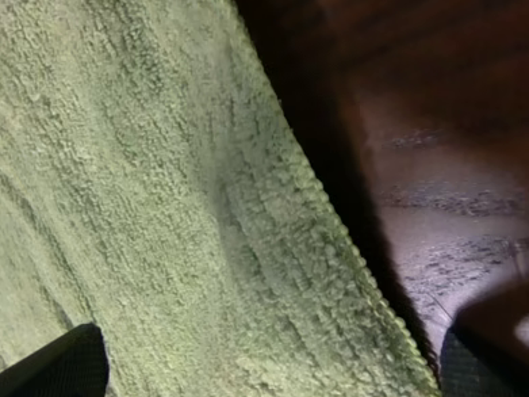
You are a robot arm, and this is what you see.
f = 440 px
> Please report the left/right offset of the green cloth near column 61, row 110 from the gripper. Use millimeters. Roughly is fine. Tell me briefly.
Looks like 70 millimetres left.
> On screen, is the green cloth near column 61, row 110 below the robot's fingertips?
No.
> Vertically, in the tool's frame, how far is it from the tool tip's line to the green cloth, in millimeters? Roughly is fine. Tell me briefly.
36 millimetres up in the wrist view.
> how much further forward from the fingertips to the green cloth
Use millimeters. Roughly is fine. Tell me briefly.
About 73 millimetres.
